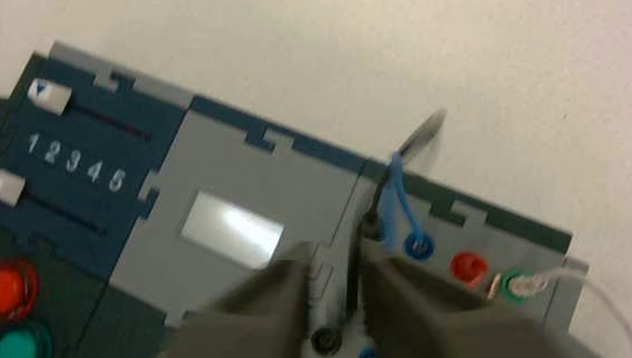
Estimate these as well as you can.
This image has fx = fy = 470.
Question: Work out how far the spot at (71, 62) is from the camera's viewpoint. A rough figure will do.
Answer: Somewhere near 268 millimetres.

Question: Work out how far the spot at (159, 156) is from the camera's viewpoint. A rough figure will do.
Answer: Somewhere near 249 millimetres.

Question: Work out how far the spot at (232, 161) is from the camera's viewpoint. A rough figure will do.
Answer: Somewhere near 242 millimetres.

Question: Work out how far the spot at (153, 153) is from the camera's viewpoint. A rough figure will do.
Answer: Somewhere near 249 millimetres.

Question: Work out how far the spot at (588, 282) is from the camera's viewpoint. A rough figure will do.
Answer: Somewhere near 284 millimetres.

Question: Work out how far the spot at (139, 113) is from the camera's viewpoint. A rough figure will do.
Answer: Somewhere near 255 millimetres.

Question: How much distance separates the camera from the spot at (250, 238)? A rough figure will do.
Answer: The spot at (250, 238) sits about 233 millimetres away.

